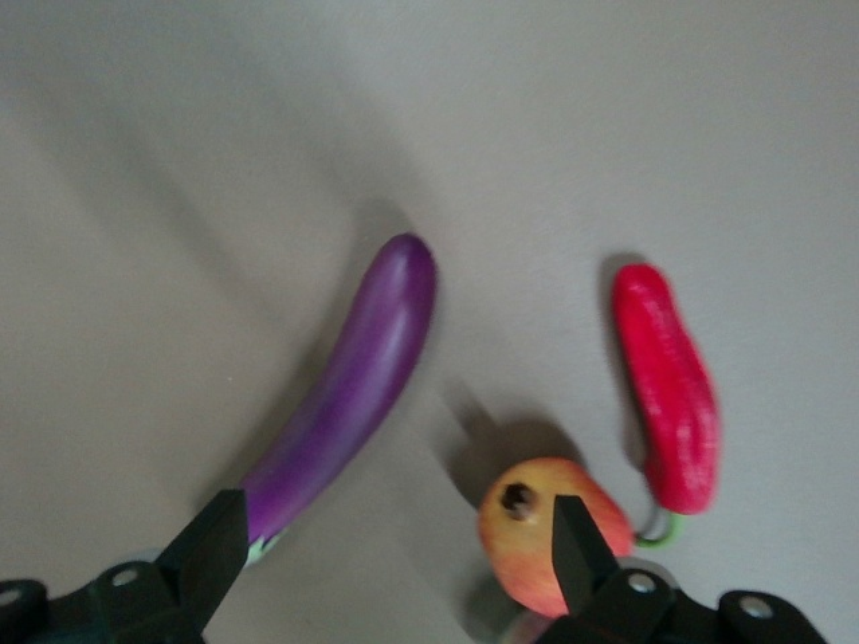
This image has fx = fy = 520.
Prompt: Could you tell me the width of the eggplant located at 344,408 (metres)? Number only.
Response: 0.038

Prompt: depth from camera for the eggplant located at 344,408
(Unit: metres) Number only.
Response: 0.253

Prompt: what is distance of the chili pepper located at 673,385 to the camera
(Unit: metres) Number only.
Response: 0.247

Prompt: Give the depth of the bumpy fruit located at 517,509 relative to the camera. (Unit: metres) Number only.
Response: 0.251

